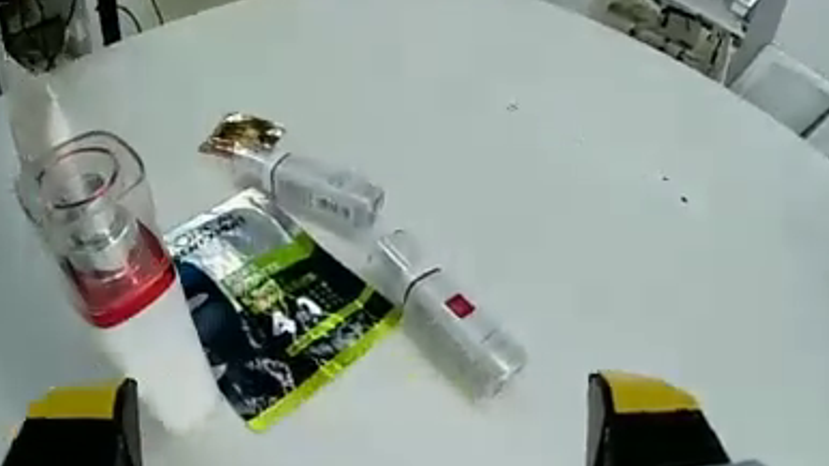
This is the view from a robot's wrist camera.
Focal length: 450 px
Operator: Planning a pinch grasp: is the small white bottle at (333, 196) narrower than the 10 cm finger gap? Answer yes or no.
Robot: Yes
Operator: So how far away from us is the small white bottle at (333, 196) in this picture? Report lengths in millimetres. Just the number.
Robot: 324
